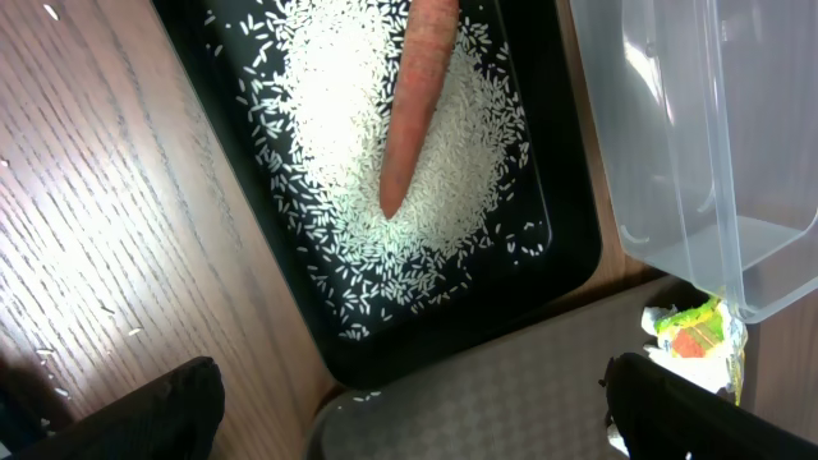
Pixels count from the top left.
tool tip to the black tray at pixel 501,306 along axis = 6 inches
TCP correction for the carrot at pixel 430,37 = 0 inches to the right, then 3 inches up
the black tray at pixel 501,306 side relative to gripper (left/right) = Right
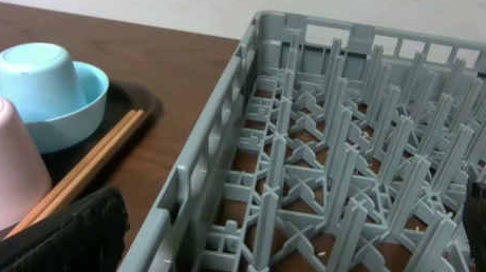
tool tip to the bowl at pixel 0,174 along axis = 5 inches
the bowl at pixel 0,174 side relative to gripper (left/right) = Left
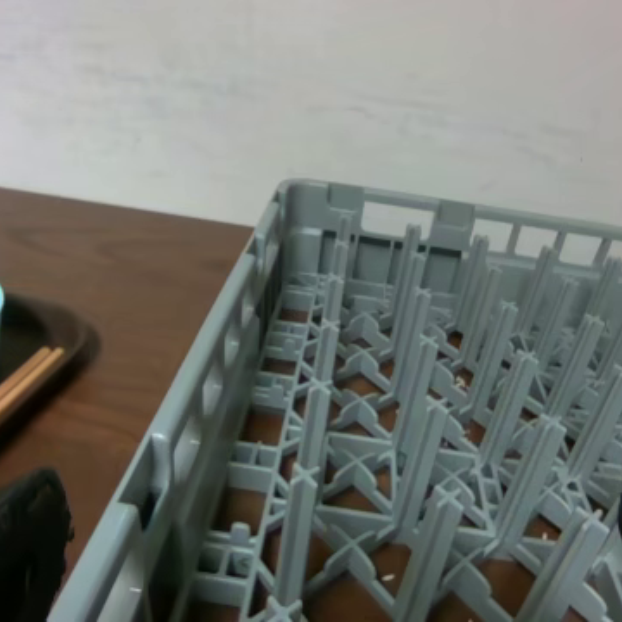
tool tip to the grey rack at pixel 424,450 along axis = 6 inches
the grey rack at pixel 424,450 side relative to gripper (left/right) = Right
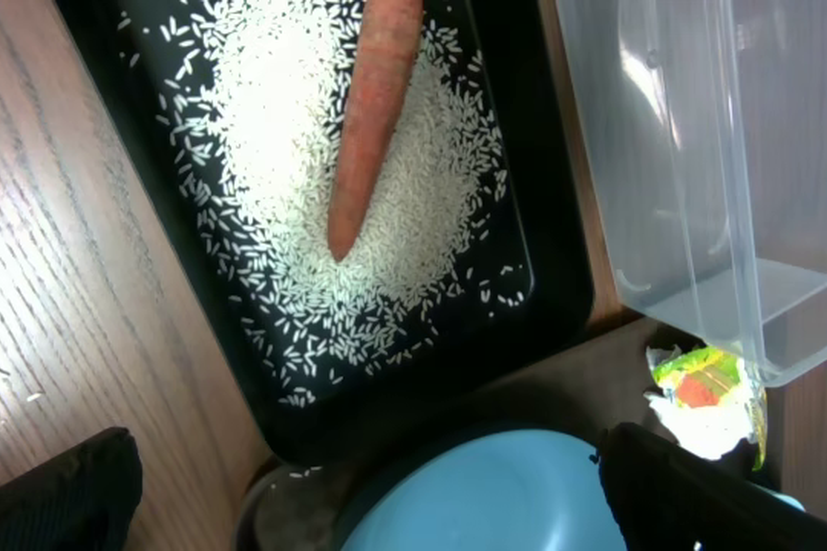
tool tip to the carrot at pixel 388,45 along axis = 7 inches
